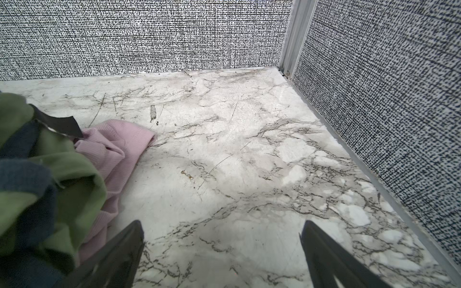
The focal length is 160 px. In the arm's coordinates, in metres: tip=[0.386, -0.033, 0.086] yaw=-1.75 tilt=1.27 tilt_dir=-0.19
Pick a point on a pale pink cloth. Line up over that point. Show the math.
Pale pink cloth: at (114, 143)
Spot straight below the gripper: (221, 261)
Gap right in the image ~ -0.142 m
Gap up in the image ~ 0.120 m
Image right, in the arm's axes = (cos(yaw), sin(yaw)) = (cos(-1.75), sin(-1.75)) = (-0.178, -0.984)
Image up, in the arm's axes = (-sin(yaw), cos(yaw)) = (0.984, -0.178)
Move = gap right * image right + gap up * image up = -0.142 * (-0.178, -0.984) + 0.120 * (0.984, -0.178) = (0.143, 0.118) m
Goal = tip + move = (0.386, -0.033) + (0.143, 0.118) = (0.529, 0.085) m
Length of the move = sqrt(0.143**2 + 0.118**2) = 0.185 m
Lined up to begin with (within 0.02 m)? 0.185 >= 0.02, so no
